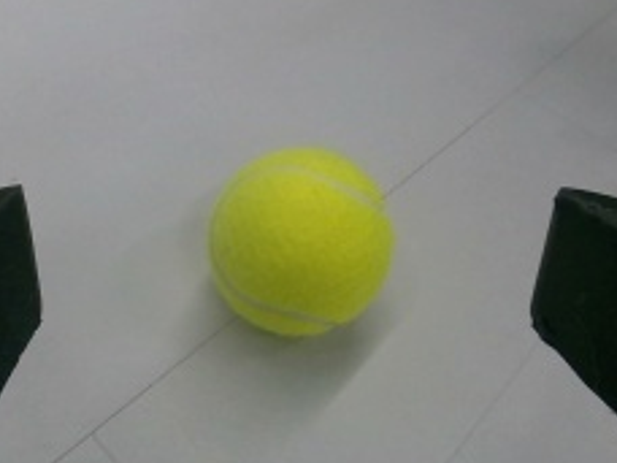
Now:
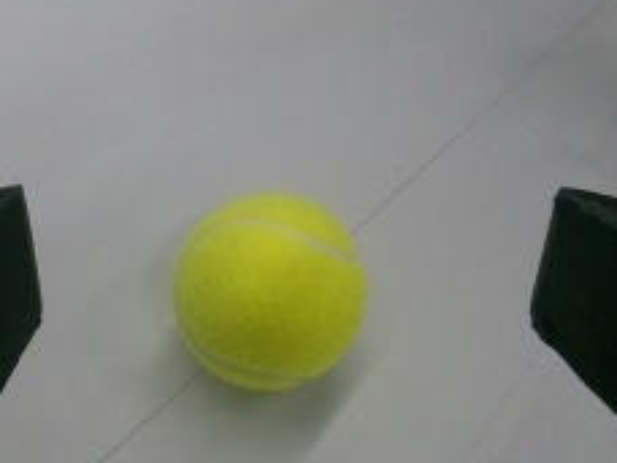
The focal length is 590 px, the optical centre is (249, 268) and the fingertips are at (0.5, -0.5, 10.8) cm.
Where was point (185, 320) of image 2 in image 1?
[220, 263]
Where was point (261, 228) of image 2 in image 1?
[295, 173]
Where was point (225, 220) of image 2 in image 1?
[259, 170]
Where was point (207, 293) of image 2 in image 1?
[242, 234]
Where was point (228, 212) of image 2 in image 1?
[261, 164]
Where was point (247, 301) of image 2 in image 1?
[281, 241]
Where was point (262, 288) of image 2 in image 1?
[296, 227]
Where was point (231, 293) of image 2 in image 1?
[266, 233]
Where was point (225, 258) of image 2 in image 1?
[261, 200]
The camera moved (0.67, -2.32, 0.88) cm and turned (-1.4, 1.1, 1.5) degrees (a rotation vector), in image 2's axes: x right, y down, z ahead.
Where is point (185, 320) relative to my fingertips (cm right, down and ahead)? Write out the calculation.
Match in image 1: (220, 263)
Lens distortion: small
Corrected for the turn = (220, 263) rotated by (1.4, -1.1, -1.5) degrees = (208, 249)
Shift in y = 249 - 320 = -71 px
Pixels from centre = 249 - 268 = -19 px
Depth = (focal length · move down - pixels from centre · move ahead) / shift = (590 · (-2.32) - (-19) · 0.88) / (-71) = (-1368.8 - (-16.72)) / (-71) = -1352.08 / (-71) = 19.0 cm
Right of the camera = (x - centre x) · depth / focal length = (185 - 249) · 19.0 / 590 = -2.1 cm
Down from the camera = (y - centre y) · depth / focal length = (320 - 268) · 19.0 / 590 = 1.7 cm
From the fingertips = (right, down, depth) - fingertips = (-2.1, 1.7, 19.0) - (0.5, -0.5, 10.8) = (-2.6, 2.2, 8.2) cm
Between the fingers? no
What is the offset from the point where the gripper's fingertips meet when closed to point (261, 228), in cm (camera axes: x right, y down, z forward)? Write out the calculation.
Match in image 1: (295, 173)
Lens distortion: small
Corrected for the turn = (295, 173) rotated by (1.4, -1.1, -1.5) degrees = (281, 157)
Shift in y = 157 - 228 = -71 px
Pixels from centre = 157 - 268 = -111 px
Depth = (focal length · move down - pixels from centre · move ahead) / shift = (590 · (-2.32) - (-111) · 0.88) / (-71) = (-1368.8 - (-97.68)) / (-71) = -1271.12 / (-71) = 17.9 cm
Right of the camera = (x - centre x) · depth / focal length = (261 - 249) · 17.9 / 590 = 0.4 cm
Down from the camera = (y - centre y) · depth / focal length = (228 - 268) · 17.9 / 590 = -1.2 cm
From the fingertips = (right, down, depth) - fingertips = (0.4, -1.2, 17.9) - (0.5, -0.5, 10.8) = (-0.1, -0.7, 7.1) cm
Between the fingers? no
